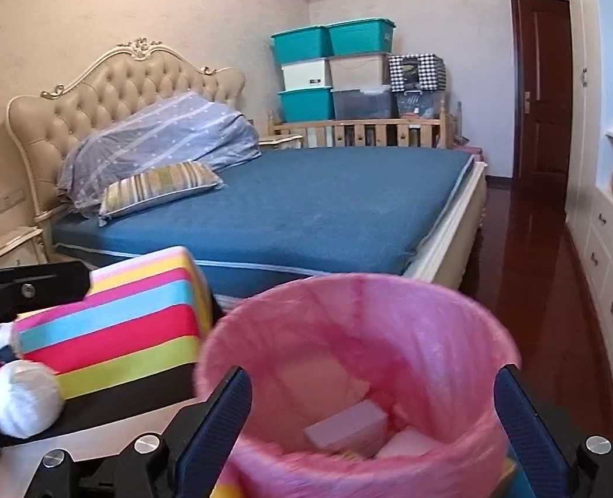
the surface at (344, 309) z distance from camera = 0.36 m.
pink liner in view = Yep.
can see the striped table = Yep.
